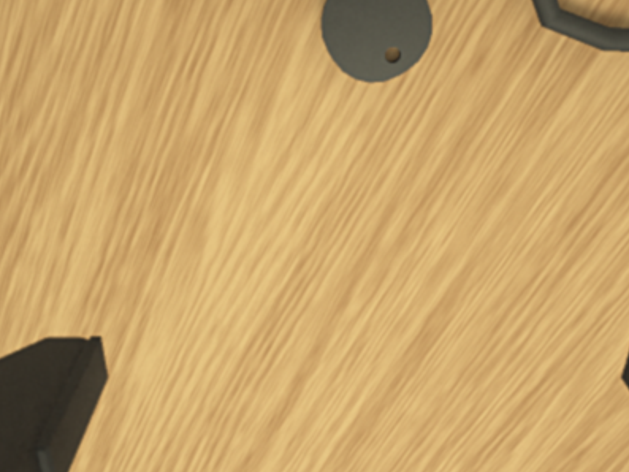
Q1. For this image, determine the depth of the point at <625, 469>.
A1. Approx. 22.1 centimetres

Q2. How far is it from the point at <403, 205> over to the key at <365, 5>?
A2. Approx. 5.6 centimetres

Q3. Which is at less depth: the point at <403, 205> or the key at <365, 5>?
A3. The key at <365, 5>

Q4. The point at <529, 154> — depth?
A4. Approx. 16.6 centimetres

Q5. What's the distance from my viewpoint to the point at <140, 24>?
A5. Approx. 15.1 centimetres

Q6. At what distance from the camera does the point at <426, 374> appear?
A6. Approx. 20.2 centimetres

Q7. Tell me which of the point at <580, 35> and the point at <509, 228> sits nearer to the lens.
A7. The point at <580, 35>

Q8. Checking: how far is the point at <509, 228> from the point at <625, 469>?
A8. Approx. 11.1 centimetres

